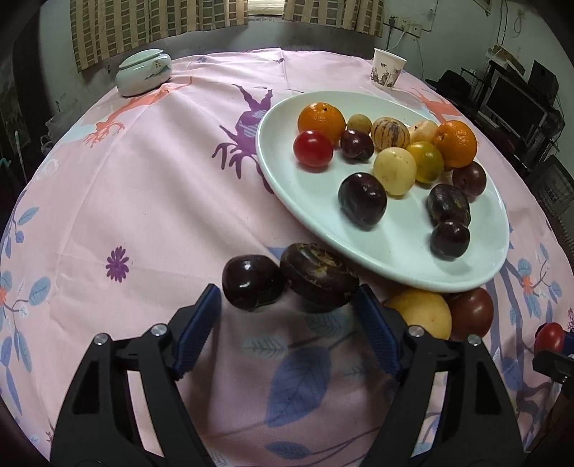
Comparing the surface at [357, 304] and the surface at [181, 179], the smaller distance from the camera belongs to the surface at [357, 304].
The surface at [365, 359] appears at a camera distance of 10 cm.
The Euclidean distance from the surface at [193, 269] to the surface at [357, 304] measures 10 cm.
